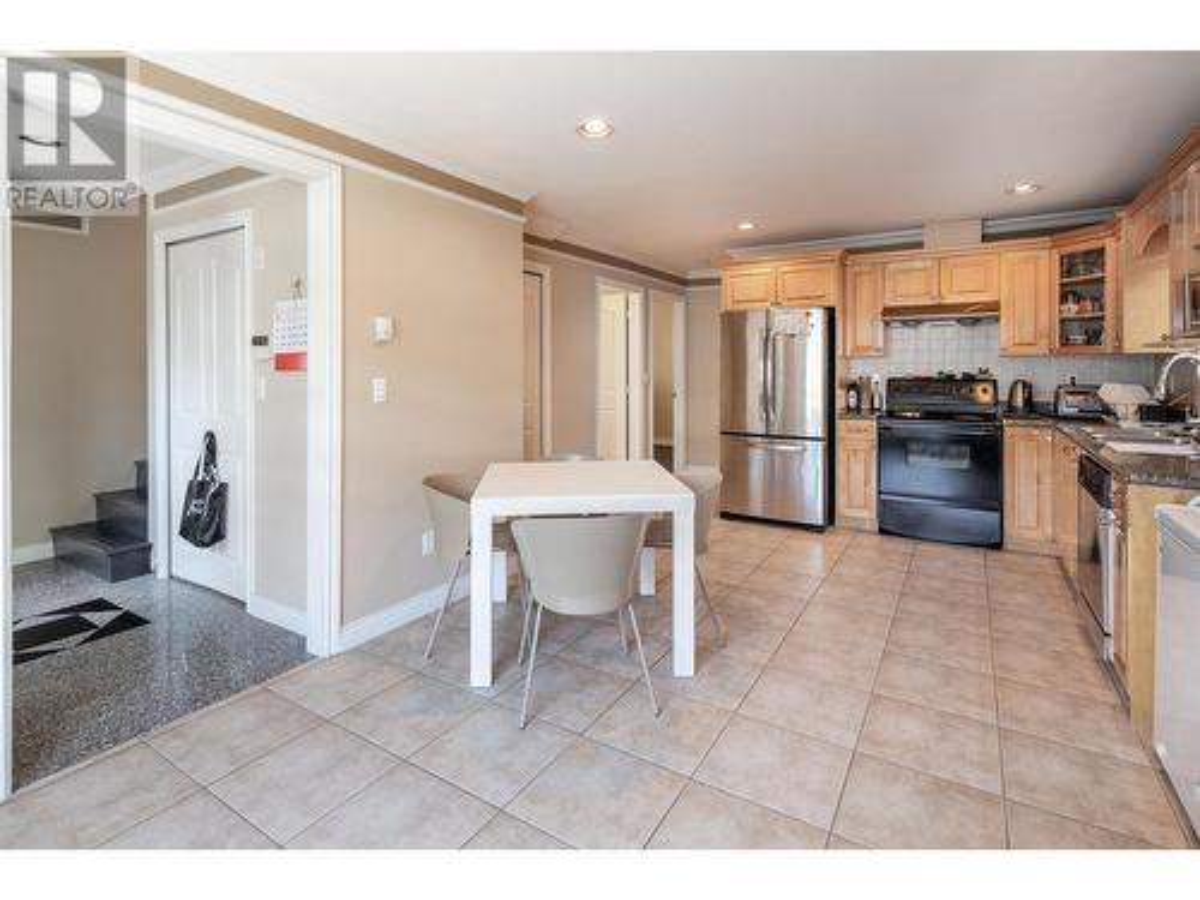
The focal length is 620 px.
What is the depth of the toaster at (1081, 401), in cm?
418.4
